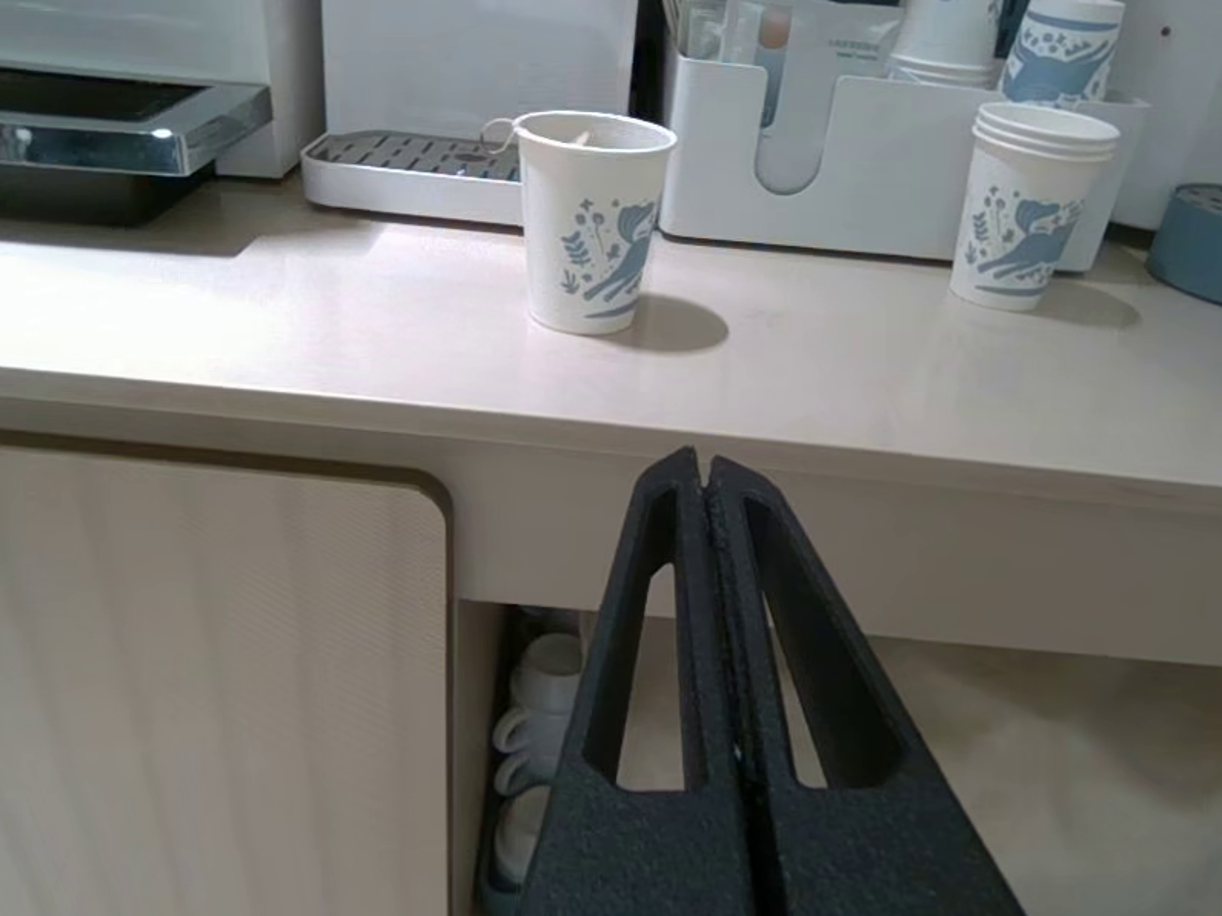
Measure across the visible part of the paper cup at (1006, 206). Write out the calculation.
Actual size ≈ 6.0 cm
Opposite edges: (966, 200), (1078, 217)
Apparent size = √((1078 − 966)² + (217 − 200)²) = 113 px
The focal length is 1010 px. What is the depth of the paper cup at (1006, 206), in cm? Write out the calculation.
Depth = focal length × actual size / apparent size = 1010 × 6.0 / 113 = 53.6 cm
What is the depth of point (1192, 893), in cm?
70.2
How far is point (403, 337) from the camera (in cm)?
46.4
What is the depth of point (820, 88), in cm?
56.5
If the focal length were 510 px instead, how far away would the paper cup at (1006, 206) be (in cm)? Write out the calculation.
Depth = focal length × actual size / apparent size = 510 × 6.0 / 113 = 27.1 cm
